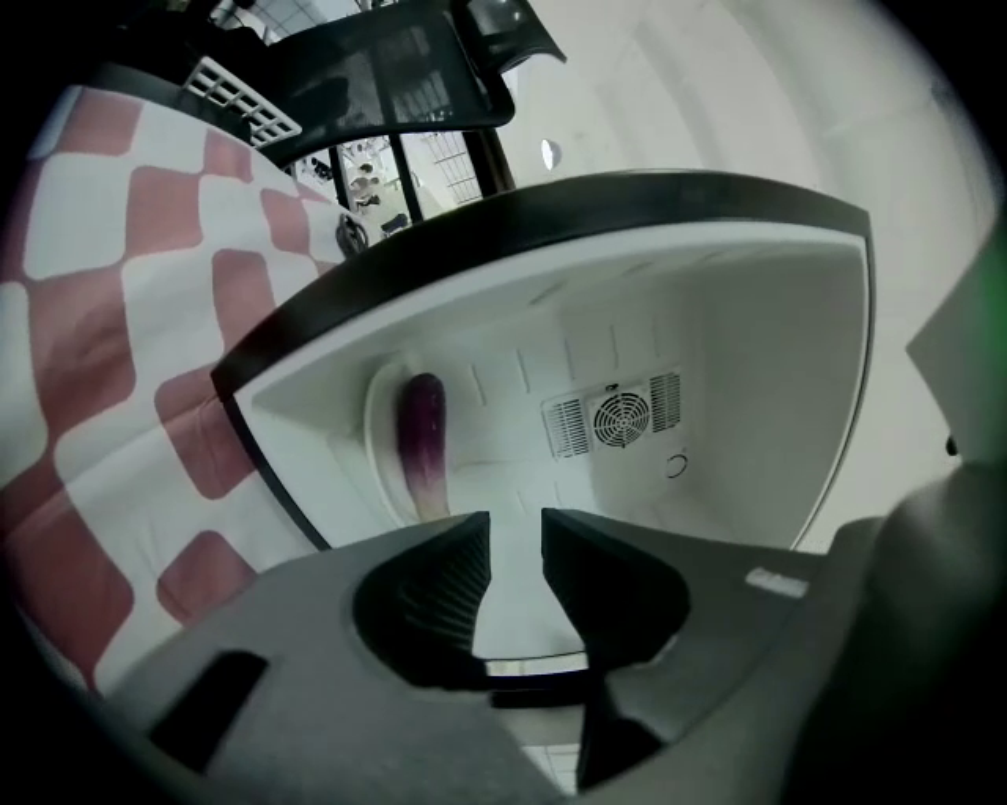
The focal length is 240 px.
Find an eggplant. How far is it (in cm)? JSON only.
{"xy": [420, 442], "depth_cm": 21.6}
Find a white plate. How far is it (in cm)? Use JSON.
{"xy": [379, 414], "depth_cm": 21.1}
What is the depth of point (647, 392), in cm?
30.8
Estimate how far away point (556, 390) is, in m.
0.313
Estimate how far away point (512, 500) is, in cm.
38.2
